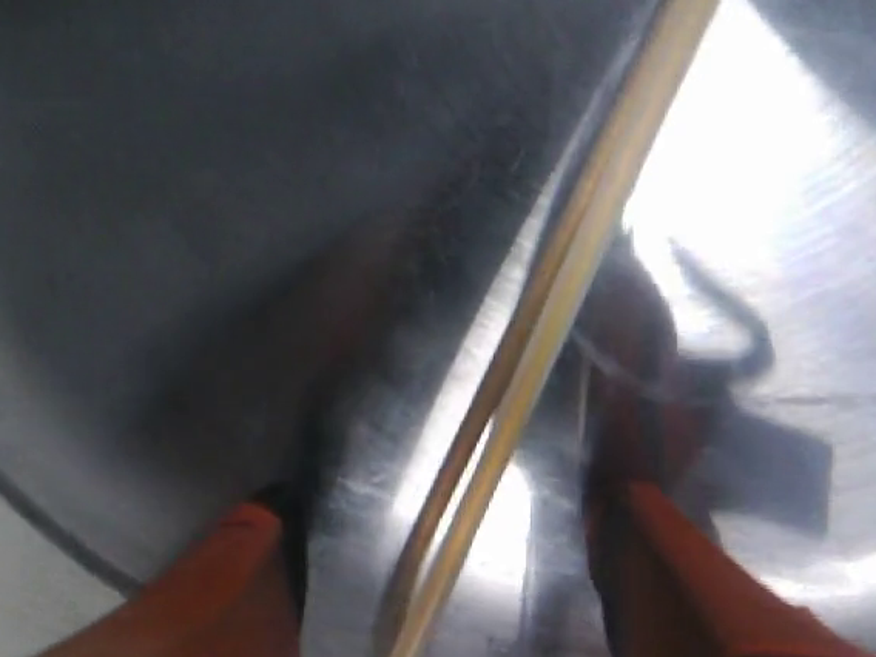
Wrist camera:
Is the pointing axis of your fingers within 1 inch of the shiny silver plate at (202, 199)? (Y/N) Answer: N.
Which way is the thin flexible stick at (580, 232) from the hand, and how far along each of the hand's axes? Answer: Right: 0.7 inches, then up: 1.9 inches, then forward: 0.1 inches.
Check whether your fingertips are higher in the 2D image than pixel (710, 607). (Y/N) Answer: Y.
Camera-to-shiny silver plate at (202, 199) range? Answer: 4.3 inches.
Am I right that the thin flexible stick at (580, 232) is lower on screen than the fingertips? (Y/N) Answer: N.
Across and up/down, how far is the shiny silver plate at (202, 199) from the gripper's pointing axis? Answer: Left: 1.4 inches, then up: 2.1 inches.
